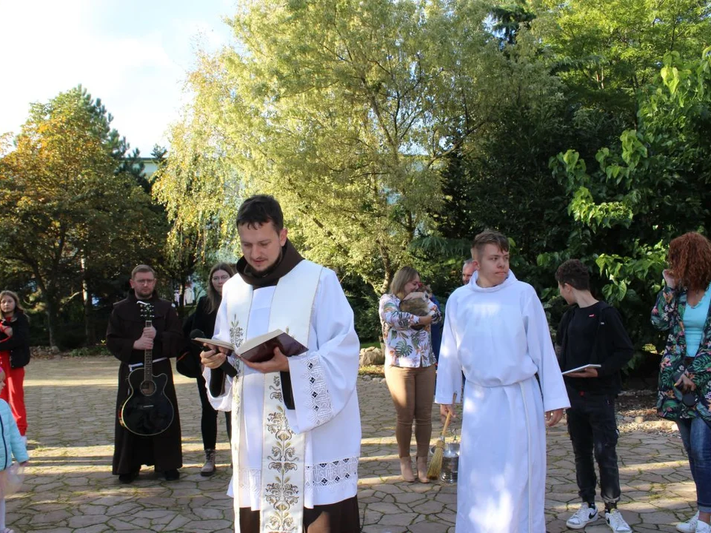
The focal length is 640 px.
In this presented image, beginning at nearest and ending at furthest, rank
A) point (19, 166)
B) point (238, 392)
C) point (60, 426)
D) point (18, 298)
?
point (238, 392) → point (18, 298) → point (60, 426) → point (19, 166)

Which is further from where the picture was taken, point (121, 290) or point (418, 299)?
point (121, 290)

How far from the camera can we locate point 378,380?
13.8 meters

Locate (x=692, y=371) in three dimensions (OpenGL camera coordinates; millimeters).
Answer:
(2268, -711, -4350)

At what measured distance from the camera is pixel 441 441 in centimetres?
595

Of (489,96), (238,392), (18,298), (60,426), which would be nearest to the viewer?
(238,392)

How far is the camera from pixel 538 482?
3.94 metres

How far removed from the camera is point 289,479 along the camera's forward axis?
118 inches

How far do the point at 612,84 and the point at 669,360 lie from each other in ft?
60.0

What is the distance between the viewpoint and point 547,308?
32.2 feet

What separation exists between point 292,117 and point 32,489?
35.0 feet

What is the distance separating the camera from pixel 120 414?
6.10 m

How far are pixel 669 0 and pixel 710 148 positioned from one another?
13.9 metres

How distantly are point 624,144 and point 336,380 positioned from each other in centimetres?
730

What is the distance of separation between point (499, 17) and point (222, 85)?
27.4 ft

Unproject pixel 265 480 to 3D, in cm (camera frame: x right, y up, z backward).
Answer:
(-43, -102, -304)

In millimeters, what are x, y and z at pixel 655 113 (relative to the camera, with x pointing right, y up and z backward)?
(4216, 2147, -9055)

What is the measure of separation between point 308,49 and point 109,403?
27.2 feet

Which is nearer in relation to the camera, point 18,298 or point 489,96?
point 18,298

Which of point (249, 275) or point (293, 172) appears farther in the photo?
point (293, 172)

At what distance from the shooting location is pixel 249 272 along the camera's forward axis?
3.25 metres

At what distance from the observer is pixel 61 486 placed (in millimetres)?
6136

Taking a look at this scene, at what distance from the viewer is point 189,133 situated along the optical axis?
20356 millimetres
